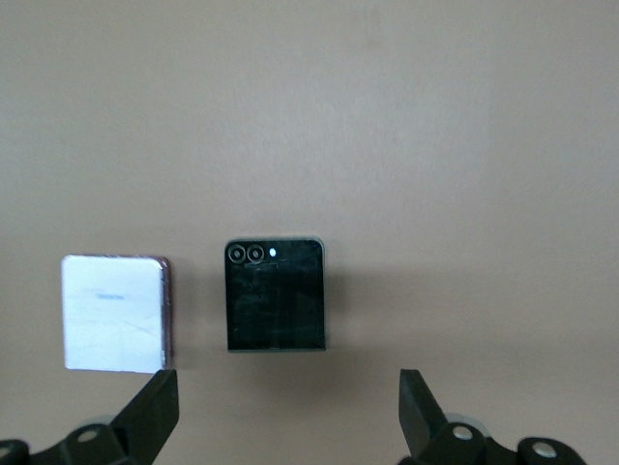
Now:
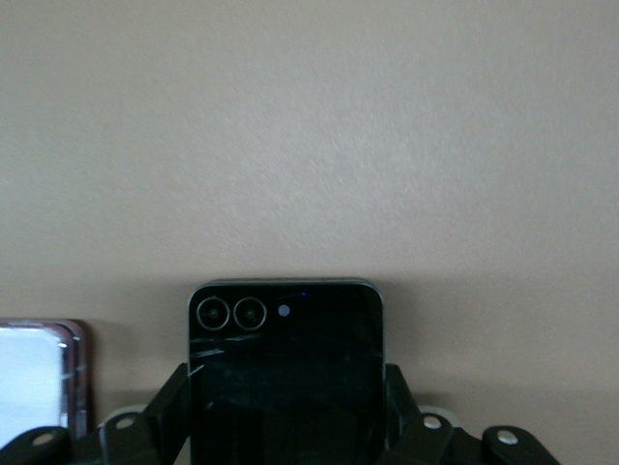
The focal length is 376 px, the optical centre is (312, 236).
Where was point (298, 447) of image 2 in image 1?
[281, 318]
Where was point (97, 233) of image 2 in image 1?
[174, 209]
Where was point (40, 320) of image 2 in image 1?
[147, 255]
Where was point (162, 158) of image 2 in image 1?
[209, 169]
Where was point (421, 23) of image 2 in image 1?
[350, 97]
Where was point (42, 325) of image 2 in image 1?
[149, 257]
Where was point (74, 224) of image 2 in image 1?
[161, 204]
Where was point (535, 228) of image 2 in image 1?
[409, 209]
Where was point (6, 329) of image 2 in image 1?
[131, 259]
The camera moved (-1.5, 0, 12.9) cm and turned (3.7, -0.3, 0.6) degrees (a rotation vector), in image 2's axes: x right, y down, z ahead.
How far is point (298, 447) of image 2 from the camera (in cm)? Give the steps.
Match in image 1: (281, 318)
Lens distortion: small
Corrected for the turn = (281, 318) rotated by (-3.7, 0.3, -0.6) degrees = (283, 344)
Parallax in y = 344 - 447 = -103 px
Pixels from centre = 344 - 236 = 108 px
Depth = (focal length · move down - pixels from centre · move ahead) / parallax = (376 · 0 - 108 · 12.9) / (-103) = (0 - 1393.2) / (-103) = -1393.2 / (-103) = 13.5 cm
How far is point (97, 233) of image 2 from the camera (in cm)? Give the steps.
Match in image 1: (174, 209)
Lens distortion: small
Corrected for the turn = (174, 209) rotated by (-3.7, 0.3, -0.6) degrees = (176, 235)
Parallax in x = 176 - 97 = 79 px
Pixels from centre = 176 - 312 = -136 px
Depth = (focal length · move right - pixels from centre · move ahead) / parallax = (376 · (-1.5) - (-136) · 12.9) / 79 = (-564 - (-1754.4)) / 79 = 1190.4 / 79 = 15.1 cm
